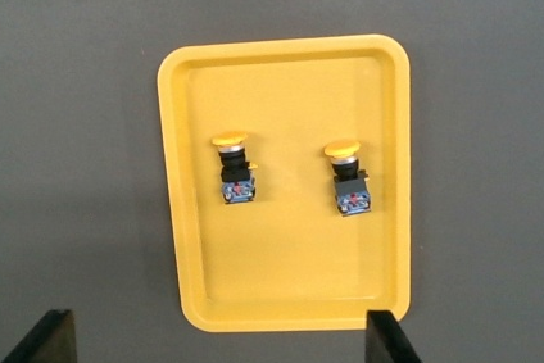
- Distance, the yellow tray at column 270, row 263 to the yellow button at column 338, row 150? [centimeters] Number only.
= 16.7
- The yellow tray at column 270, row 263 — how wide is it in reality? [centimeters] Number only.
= 26.5
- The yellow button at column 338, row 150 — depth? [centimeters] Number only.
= 52.9
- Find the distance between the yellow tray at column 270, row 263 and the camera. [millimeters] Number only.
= 598
